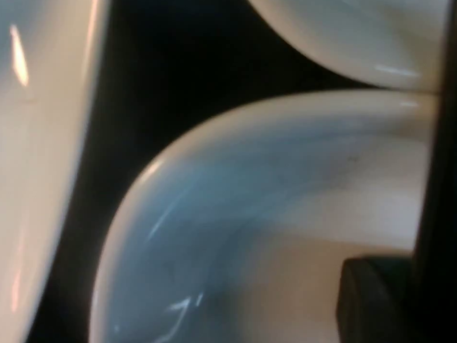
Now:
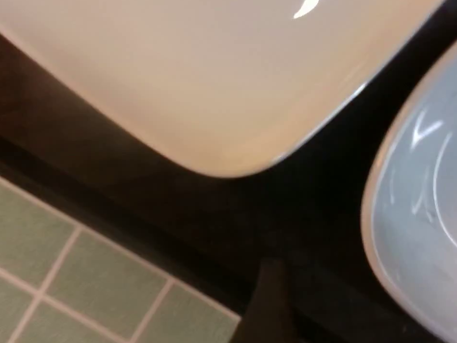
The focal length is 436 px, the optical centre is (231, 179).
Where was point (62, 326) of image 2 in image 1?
out of view
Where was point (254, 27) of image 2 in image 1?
out of view
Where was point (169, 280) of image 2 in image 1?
out of view
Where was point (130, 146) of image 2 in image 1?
out of view
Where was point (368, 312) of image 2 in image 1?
out of view
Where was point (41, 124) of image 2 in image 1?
out of view
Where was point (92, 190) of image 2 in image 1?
out of view
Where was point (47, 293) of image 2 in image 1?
out of view
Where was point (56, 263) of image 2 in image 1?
out of view
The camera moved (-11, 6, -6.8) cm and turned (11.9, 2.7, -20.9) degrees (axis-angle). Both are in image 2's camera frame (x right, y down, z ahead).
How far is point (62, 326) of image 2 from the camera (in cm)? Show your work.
Same point in image 1: out of view, so can't triangulate
Depth: about 20.9 cm
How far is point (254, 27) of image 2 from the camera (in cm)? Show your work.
Same point in image 1: out of view, so can't triangulate
Depth: about 18.1 cm
